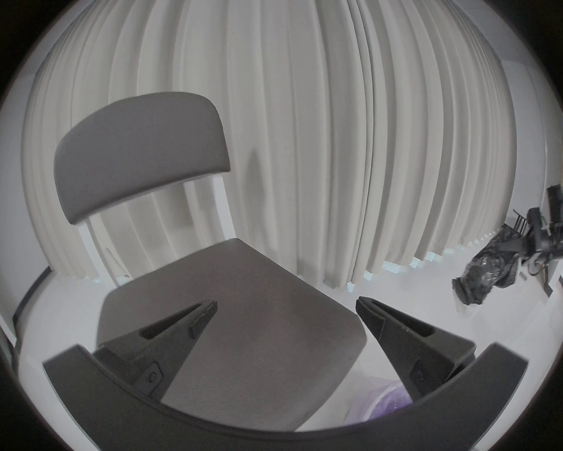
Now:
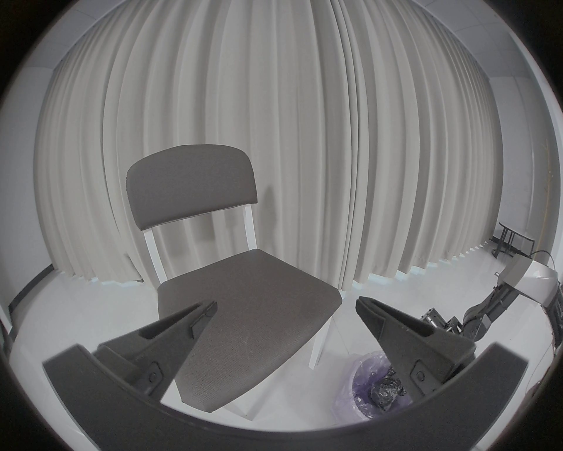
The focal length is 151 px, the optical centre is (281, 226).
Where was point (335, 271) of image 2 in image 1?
[344, 260]
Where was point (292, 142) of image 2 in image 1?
[284, 93]
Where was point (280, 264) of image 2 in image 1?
[263, 265]
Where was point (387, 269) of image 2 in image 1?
[402, 256]
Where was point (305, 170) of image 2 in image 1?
[303, 128]
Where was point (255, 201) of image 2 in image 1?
[226, 168]
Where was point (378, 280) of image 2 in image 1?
[391, 269]
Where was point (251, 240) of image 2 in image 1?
[227, 225]
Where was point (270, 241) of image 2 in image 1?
[259, 224]
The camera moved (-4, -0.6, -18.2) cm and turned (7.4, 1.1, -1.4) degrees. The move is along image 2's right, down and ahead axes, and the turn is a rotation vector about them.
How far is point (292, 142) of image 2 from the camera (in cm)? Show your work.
Match in image 1: (284, 93)
Lens distortion: too large to triangulate
Depth ≈ 65.6 cm
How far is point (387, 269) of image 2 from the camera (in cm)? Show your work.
Match in image 1: (402, 256)
Lens distortion: too large to triangulate
Depth ≈ 91.3 cm
